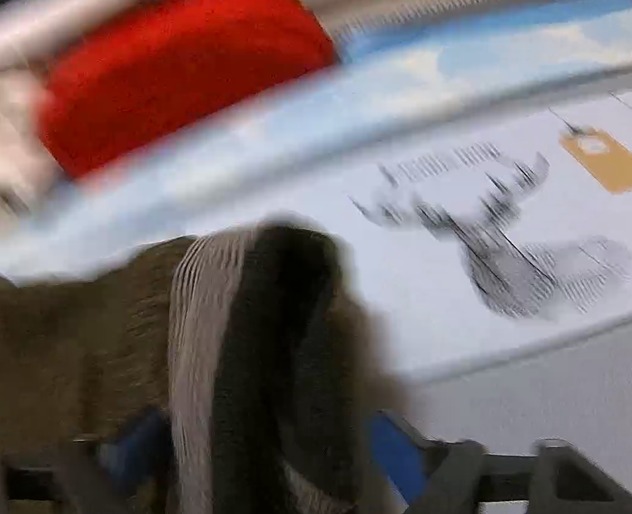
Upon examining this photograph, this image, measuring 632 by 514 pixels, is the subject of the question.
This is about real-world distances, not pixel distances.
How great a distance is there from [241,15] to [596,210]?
0.623 metres

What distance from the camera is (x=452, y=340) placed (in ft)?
0.898

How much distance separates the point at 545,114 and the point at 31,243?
894mm

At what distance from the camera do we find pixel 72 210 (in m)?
0.823

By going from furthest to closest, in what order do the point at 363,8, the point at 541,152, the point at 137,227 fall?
1. the point at 363,8
2. the point at 137,227
3. the point at 541,152

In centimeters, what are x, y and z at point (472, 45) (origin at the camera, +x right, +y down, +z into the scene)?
(27.7, -37.1, 70.5)

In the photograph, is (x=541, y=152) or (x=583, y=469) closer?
(x=583, y=469)

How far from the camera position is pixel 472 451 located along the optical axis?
0.086 m

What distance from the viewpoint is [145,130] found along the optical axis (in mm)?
796

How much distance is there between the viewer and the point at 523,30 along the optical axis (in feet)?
2.321

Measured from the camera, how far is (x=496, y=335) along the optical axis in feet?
0.864

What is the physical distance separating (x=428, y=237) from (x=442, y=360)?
0.127m

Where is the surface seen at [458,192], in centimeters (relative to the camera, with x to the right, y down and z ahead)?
(12.8, -6.0, 39.8)

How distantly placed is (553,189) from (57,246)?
72.1 centimetres

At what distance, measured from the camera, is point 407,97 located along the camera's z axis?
0.602 m

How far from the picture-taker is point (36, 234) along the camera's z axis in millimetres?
814

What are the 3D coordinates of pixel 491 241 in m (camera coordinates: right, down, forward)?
(0.134, -0.014, 0.332)

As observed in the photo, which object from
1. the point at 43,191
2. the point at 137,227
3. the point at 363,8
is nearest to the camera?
the point at 137,227

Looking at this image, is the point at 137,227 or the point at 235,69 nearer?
the point at 137,227

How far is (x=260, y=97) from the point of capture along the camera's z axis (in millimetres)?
772

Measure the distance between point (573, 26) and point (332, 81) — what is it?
473mm

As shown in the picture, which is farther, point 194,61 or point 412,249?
point 194,61

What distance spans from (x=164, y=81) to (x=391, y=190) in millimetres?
501
